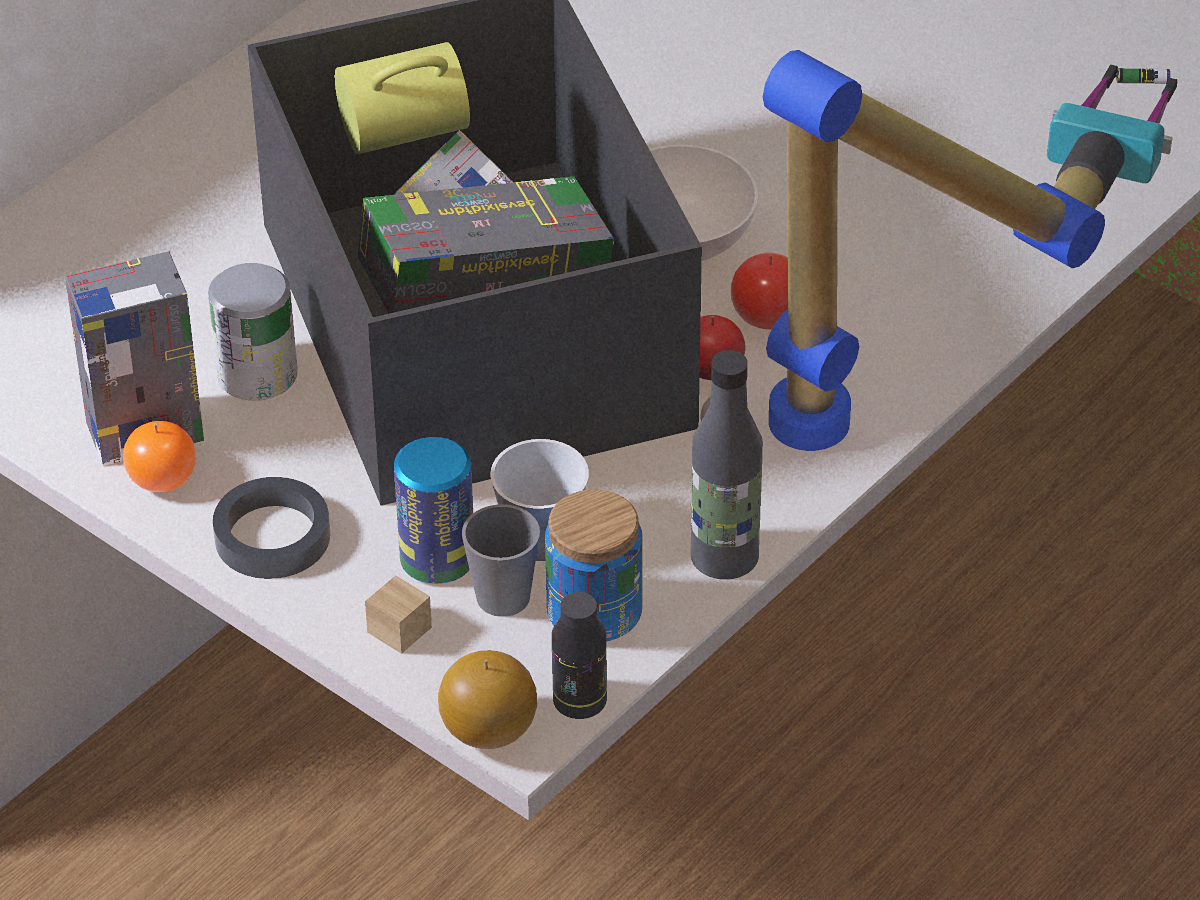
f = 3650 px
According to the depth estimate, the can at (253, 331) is 3.3 m from the camera.
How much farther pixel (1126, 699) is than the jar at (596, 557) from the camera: 1.1 m.
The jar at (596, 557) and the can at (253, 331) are 0.4 m apart.
